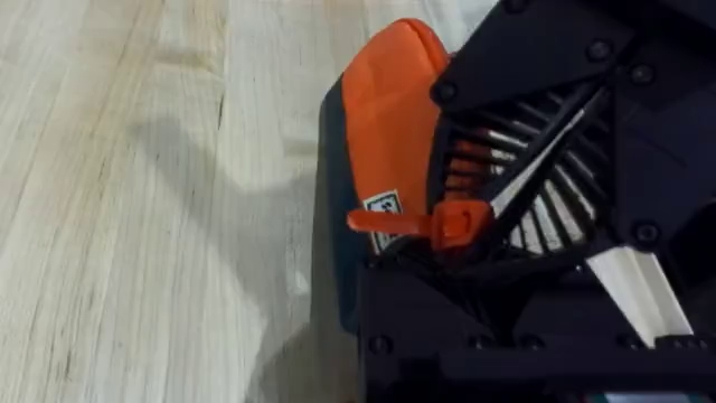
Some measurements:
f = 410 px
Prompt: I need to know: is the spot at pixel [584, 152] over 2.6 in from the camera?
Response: Yes.

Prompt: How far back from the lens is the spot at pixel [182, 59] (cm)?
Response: 27.7 cm.

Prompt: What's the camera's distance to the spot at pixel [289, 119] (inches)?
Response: 11.6 in.

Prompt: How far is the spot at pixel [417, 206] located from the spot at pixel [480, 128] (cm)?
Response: 6.0 cm.

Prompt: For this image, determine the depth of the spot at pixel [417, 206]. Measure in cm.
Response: 19.6 cm.

